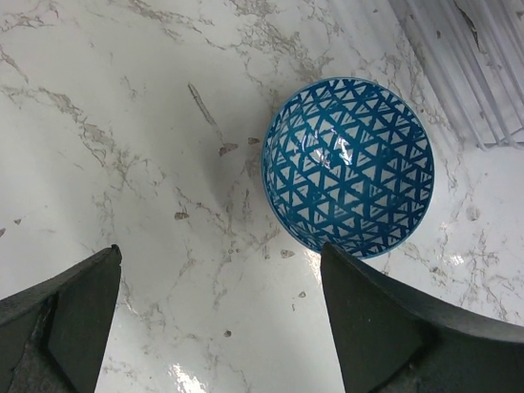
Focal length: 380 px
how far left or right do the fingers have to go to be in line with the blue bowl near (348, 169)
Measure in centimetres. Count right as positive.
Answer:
9.7
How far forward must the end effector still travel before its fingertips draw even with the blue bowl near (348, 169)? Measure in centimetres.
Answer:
12.3
